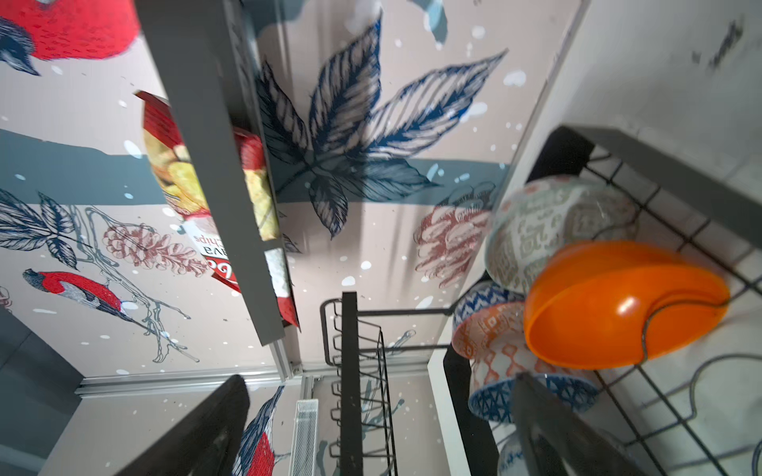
Measured at the fingertips, my distance to the plain orange bowl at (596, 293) is twenty centimetres.
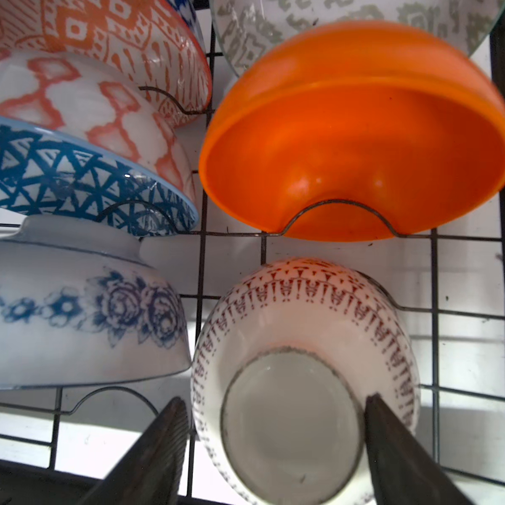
Measured at the fingertips, my distance to the blue-white floral bowl at (40, 307) is eight centimetres.
